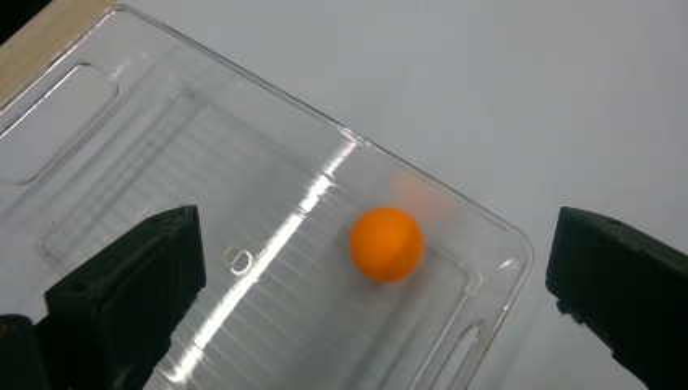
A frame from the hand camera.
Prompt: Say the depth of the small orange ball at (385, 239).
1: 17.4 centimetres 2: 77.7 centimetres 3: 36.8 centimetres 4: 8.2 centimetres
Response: 1

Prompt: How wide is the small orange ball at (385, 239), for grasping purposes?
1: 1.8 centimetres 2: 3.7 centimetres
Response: 2

